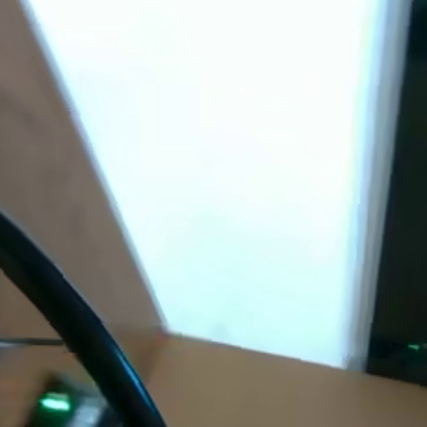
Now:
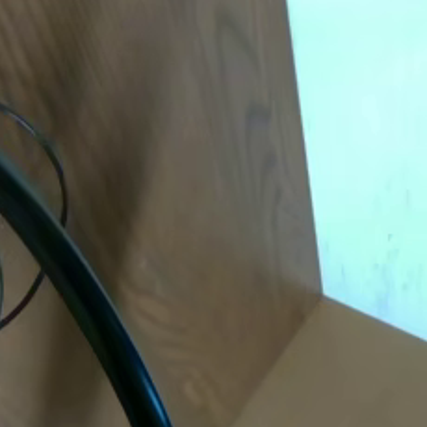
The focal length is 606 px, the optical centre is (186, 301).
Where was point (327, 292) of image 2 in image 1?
[171, 328]
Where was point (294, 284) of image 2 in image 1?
[139, 329]
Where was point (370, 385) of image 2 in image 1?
[231, 406]
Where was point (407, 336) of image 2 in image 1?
[254, 353]
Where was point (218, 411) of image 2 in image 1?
out of view
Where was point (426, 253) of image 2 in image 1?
[245, 274]
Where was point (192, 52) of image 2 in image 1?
out of view
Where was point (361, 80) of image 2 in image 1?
[143, 132]
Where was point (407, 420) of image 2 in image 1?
out of view
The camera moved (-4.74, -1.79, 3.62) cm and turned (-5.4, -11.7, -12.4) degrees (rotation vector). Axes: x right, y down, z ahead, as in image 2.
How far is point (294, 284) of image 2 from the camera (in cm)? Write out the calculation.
Match in image 1: (139, 329)
Lens distortion: small
Without the rotation = (139, 329) rotated by (5.4, 11.7, 12.4) degrees = (264, 275)
Disparity in x = 264 - 294 = -30 px
Pixels from centre = 264 - 186 = 78 px
Depth = (focal length × move right - pixels from centre × move ahead) / disparity = (606 × (-4.74) - 78 × 3.62) / (-30) = (-2872.44 - 282.36) / (-30) = -3154.8 / (-30) = 105.2 cm
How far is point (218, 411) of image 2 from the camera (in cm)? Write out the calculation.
Match in image 1: out of view, so can't triangulate
Estimated depth ≈ 100.2 cm
